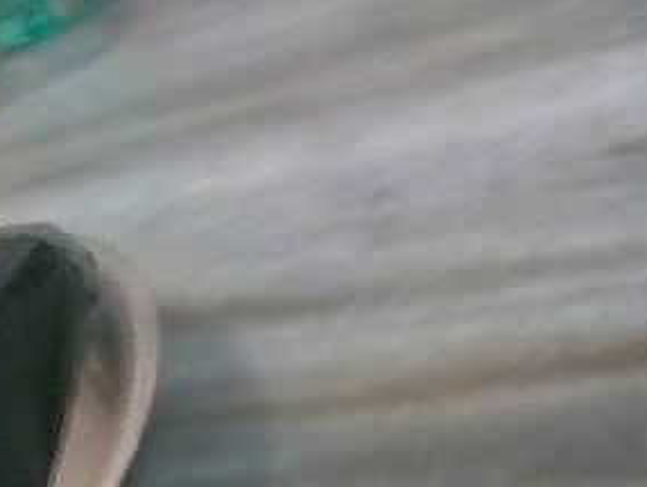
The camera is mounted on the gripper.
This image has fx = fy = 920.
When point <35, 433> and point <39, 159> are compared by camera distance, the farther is point <39, 159>.
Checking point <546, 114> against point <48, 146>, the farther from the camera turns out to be point <48, 146>.
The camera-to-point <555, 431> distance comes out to 15.5 cm.
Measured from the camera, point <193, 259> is 24.4 cm away.
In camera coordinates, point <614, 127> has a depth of 22.3 cm.
